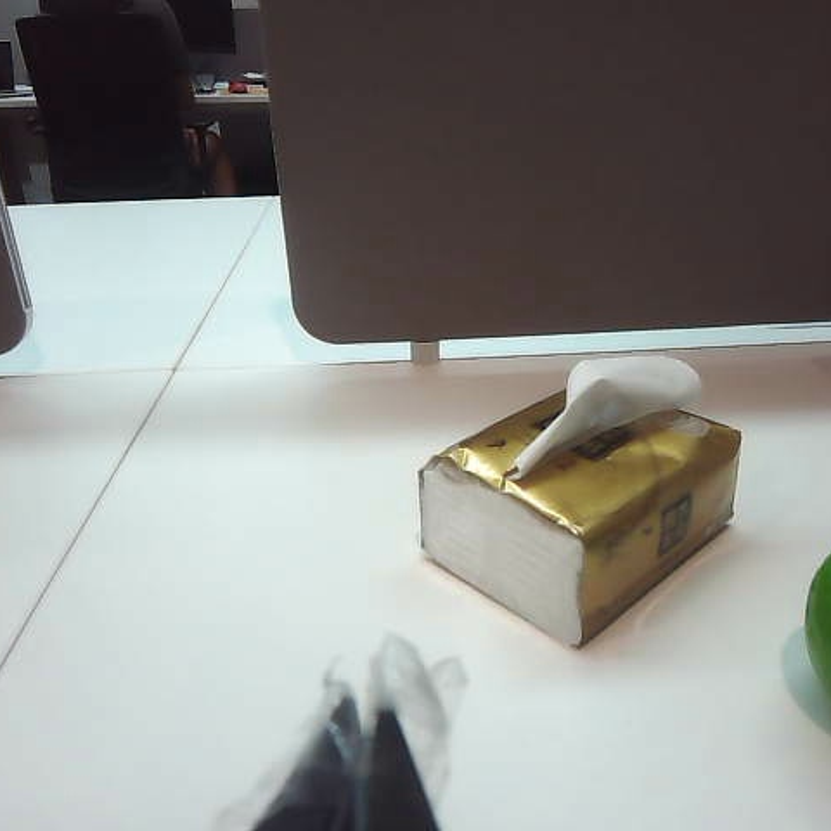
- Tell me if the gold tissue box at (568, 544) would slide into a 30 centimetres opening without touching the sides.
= Yes
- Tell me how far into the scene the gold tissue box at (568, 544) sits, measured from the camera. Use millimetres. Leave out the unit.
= 322
